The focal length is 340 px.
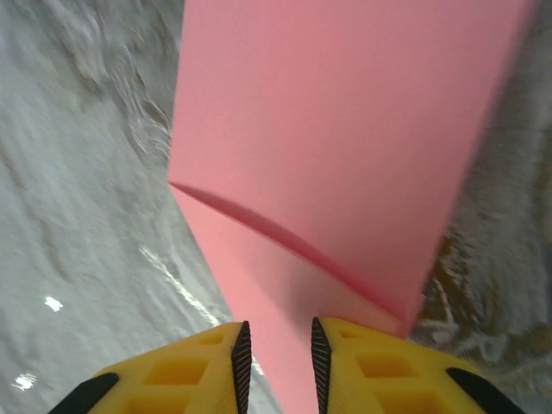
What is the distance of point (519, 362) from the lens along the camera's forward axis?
0.09 meters

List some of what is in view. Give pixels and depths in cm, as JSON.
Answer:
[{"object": "paper", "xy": [345, 129], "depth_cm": 8.8}]

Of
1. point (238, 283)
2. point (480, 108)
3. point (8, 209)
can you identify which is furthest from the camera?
point (8, 209)

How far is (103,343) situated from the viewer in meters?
0.17

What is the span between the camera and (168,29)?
113 millimetres

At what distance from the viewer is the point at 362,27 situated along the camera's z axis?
8.1 cm

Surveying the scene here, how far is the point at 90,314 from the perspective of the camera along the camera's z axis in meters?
0.17

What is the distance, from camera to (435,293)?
91 millimetres

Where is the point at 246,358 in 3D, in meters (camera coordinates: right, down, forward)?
(-0.008, 0.041, 0.091)

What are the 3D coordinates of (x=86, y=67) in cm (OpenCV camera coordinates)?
(-7.7, -5.7, 13.5)

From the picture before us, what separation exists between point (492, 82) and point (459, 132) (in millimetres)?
12

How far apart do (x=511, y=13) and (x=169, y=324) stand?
15.1 cm

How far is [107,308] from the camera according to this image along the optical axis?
162 mm

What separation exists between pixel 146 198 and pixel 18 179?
0.09 m

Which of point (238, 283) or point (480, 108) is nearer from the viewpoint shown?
point (480, 108)

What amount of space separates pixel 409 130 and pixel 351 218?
2.7 centimetres

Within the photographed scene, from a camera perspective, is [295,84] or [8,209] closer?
[295,84]

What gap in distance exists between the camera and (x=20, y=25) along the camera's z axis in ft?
0.49
